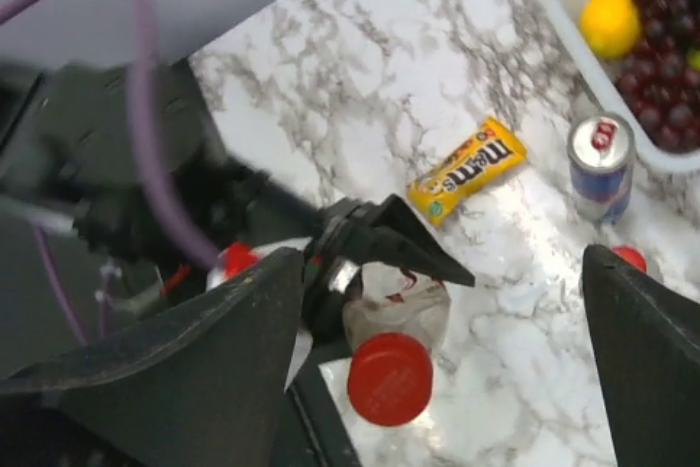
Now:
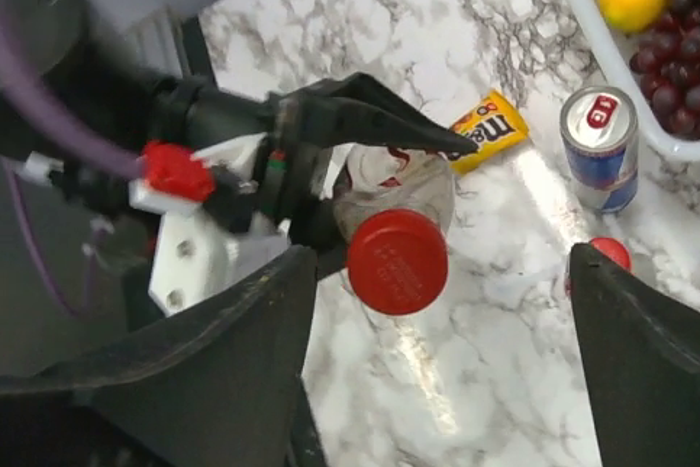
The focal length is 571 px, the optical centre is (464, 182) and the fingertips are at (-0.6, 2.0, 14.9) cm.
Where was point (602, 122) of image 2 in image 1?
[604, 145]
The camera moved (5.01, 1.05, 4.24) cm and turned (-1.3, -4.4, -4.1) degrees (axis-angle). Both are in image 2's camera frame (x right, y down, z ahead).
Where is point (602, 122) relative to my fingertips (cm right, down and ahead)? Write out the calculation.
Same point in image 1: (604, 145)
Lens distortion: small
With the camera's turn undone = (604, 145) rotated by (1.3, 4.4, 4.1) degrees = (655, 143)
Shift in x = 655 - 602 = 53 px
Pixels from centre = 655 - 464 = 191 px
Depth = (focal length * move right - pixels from centre * move ahead) / shift = (571 * 5.01 - 191 * 4.24) / 53 = (2860.71 - 809.84) / 53 = 2050.87 / 53 = 38.7 cm
Right of the camera = (x - centre x) * depth / focal length = (602 - 464) * 38.7 / 571 = 9.4 cm
Down from the camera = (y - centre y) * depth / focal length = (122 - 182) * 38.7 / 571 = -4.1 cm
From the fingertips = (right, down, depth) - fingertips = (9.4, -4.1, 38.7) - (-0.6, 2.0, 14.9) = (10.0, -6.1, 23.8) cm
Between the fingers? no
